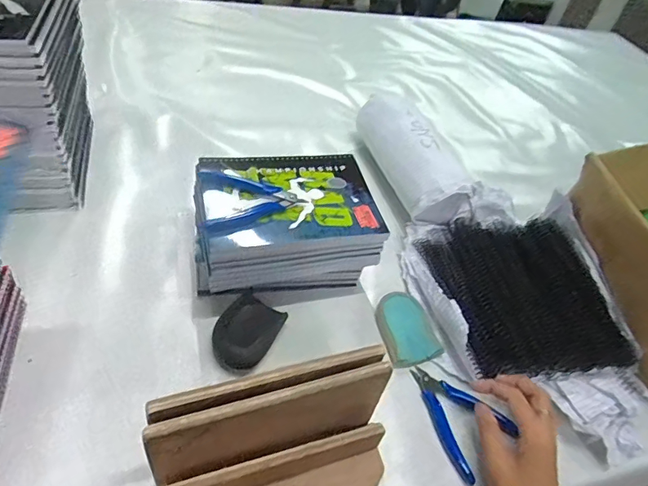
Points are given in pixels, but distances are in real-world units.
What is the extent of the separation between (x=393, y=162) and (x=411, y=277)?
0.660 ft

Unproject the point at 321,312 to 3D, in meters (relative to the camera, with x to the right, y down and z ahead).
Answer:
(-0.002, 0.083, 0.551)

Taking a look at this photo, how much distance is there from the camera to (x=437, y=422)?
477 millimetres

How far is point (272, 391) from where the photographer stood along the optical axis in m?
0.363

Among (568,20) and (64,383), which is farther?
(568,20)

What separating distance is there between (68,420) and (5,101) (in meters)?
0.331

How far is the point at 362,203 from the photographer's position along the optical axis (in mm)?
541

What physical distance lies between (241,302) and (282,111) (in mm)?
424

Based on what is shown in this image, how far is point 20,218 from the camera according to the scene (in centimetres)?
56.0

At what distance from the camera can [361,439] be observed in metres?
0.416

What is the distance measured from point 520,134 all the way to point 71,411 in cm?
85.7

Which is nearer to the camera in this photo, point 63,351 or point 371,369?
point 371,369

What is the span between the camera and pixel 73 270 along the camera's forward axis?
537mm

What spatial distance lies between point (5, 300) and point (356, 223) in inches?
14.20

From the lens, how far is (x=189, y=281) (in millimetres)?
551

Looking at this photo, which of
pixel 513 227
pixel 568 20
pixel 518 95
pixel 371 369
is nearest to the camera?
pixel 371 369

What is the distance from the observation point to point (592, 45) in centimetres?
131.6

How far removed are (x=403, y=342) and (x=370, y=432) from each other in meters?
0.134

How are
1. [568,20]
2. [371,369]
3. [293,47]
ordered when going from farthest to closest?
[568,20] → [293,47] → [371,369]

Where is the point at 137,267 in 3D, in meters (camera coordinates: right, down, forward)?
(-0.225, 0.029, 0.556)

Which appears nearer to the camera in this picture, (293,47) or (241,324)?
(241,324)

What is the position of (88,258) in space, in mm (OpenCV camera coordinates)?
(-282, 19, 552)

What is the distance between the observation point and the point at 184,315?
0.521 m
